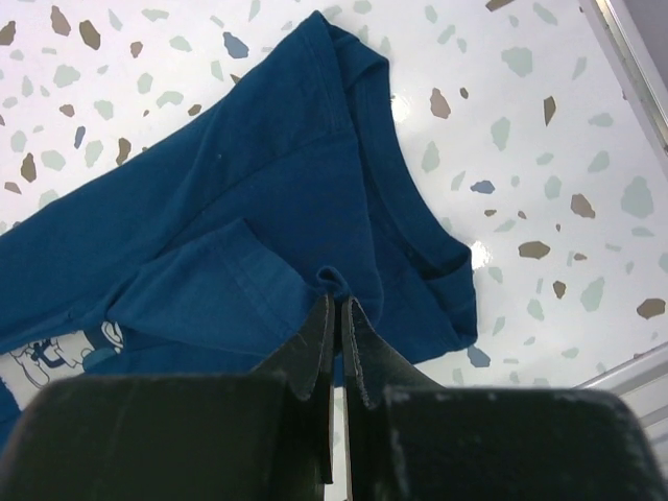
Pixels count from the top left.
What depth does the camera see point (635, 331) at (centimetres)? 28.3 centimetres
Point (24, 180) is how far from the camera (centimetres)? 29.7 centimetres
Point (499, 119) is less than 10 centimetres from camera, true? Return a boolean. false
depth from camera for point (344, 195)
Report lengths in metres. 0.271 metres
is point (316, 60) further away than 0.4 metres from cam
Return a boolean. false
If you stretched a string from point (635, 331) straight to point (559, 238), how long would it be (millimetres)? 85 millimetres
